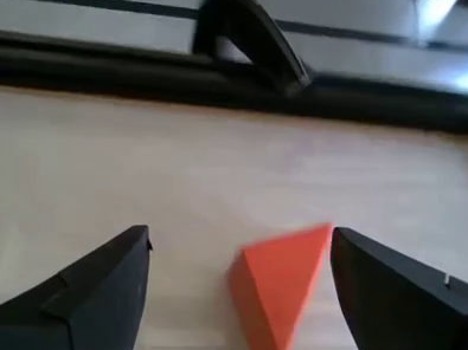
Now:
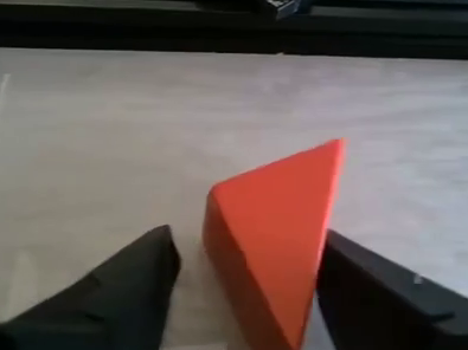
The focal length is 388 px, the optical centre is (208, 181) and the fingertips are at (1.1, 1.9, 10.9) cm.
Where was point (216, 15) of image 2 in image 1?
[240, 87]
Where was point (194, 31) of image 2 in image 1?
[221, 95]
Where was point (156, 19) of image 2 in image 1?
[192, 85]
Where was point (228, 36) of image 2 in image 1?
[247, 100]
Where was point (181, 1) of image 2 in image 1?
[211, 72]
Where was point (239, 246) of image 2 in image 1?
[257, 292]
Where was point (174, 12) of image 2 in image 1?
[206, 81]
